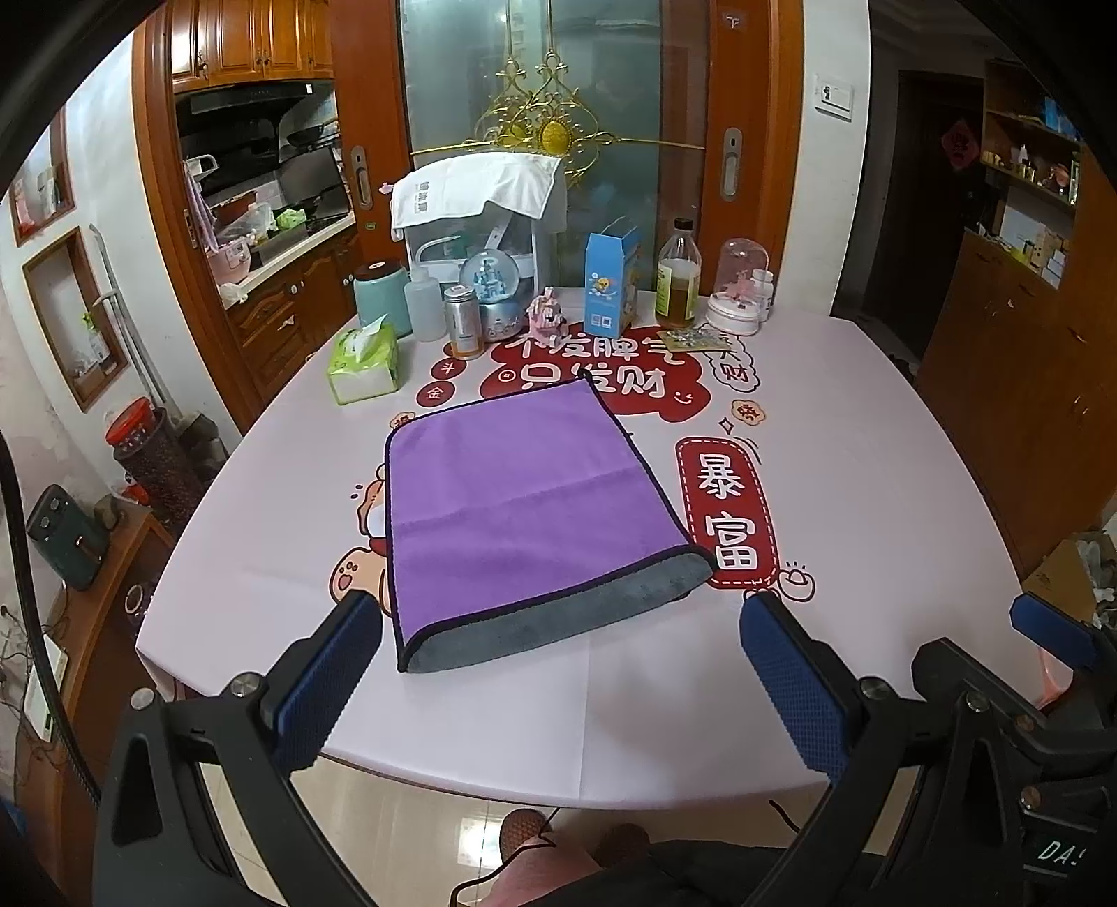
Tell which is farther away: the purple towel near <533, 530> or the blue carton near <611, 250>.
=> The blue carton.
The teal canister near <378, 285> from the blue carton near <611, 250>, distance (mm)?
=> 395mm.
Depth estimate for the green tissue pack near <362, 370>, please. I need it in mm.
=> 568mm.
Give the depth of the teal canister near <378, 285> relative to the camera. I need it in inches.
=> 25.4in.
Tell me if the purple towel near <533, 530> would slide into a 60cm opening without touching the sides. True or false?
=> True.
